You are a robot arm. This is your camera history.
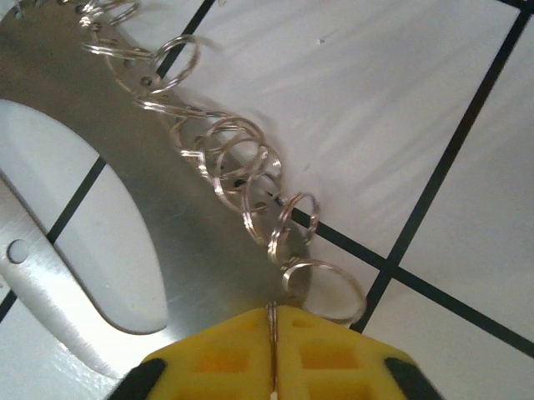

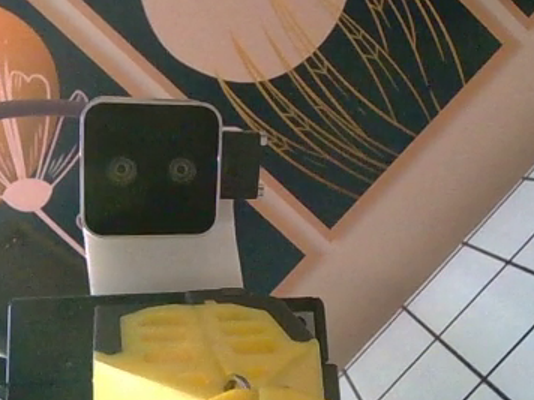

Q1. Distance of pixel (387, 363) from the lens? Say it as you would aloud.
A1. sixty-two centimetres

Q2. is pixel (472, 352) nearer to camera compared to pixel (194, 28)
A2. yes

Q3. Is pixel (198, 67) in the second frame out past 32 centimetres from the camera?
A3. yes

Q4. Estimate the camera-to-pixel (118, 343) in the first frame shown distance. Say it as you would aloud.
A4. ten centimetres

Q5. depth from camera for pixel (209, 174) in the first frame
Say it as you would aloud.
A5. eleven centimetres

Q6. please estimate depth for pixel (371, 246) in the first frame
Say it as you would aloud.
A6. ten centimetres

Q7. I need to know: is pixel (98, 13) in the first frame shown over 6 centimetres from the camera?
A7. yes

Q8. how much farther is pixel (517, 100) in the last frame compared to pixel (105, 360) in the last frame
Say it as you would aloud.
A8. sixty-one centimetres

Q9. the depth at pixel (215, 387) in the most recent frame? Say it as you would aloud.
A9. eleven centimetres

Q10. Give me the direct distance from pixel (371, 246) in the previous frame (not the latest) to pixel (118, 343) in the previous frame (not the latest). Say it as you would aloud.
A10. eight centimetres

